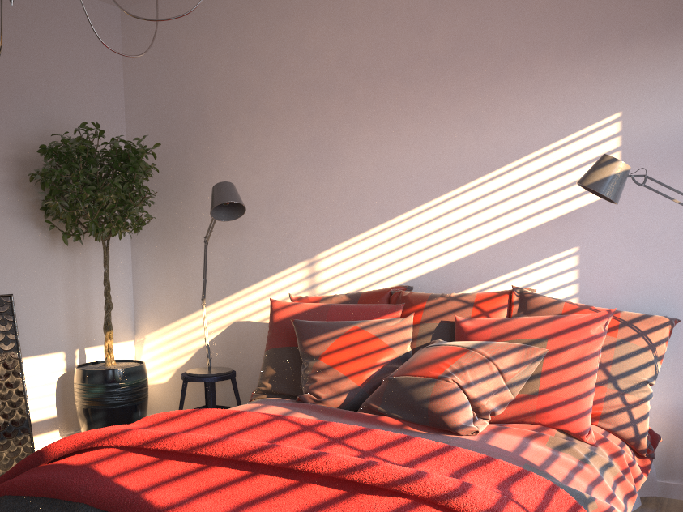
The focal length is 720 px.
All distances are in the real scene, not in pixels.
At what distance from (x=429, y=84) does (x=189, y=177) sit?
1761mm

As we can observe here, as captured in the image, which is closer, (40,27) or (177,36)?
(40,27)

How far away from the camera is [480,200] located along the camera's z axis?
384 cm

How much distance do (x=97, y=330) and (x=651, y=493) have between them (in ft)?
11.6

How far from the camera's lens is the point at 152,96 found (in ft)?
16.3

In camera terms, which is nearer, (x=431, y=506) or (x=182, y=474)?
(x=431, y=506)

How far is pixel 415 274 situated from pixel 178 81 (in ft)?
6.94

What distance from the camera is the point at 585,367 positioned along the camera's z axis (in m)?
2.92

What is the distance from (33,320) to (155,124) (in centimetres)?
153

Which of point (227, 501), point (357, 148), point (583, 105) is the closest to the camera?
point (227, 501)

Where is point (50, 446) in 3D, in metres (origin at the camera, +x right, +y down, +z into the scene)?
(-1.04, 0.68, 2.55)

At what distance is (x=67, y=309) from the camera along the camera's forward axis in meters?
4.64

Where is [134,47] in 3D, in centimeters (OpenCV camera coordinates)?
(-141, -142, 506)

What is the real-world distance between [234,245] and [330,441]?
98.9 inches

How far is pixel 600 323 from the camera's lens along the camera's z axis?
9.93ft

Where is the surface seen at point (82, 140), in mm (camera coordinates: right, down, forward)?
(-1508, -667, 4275)

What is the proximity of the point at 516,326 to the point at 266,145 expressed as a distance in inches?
82.1

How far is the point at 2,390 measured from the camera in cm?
397

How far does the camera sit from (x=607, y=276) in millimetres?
3520

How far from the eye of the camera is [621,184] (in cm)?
296

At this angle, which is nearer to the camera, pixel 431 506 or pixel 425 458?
pixel 431 506

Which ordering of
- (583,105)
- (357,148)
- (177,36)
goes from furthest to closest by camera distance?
(177,36)
(357,148)
(583,105)

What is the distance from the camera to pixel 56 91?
4.63 metres
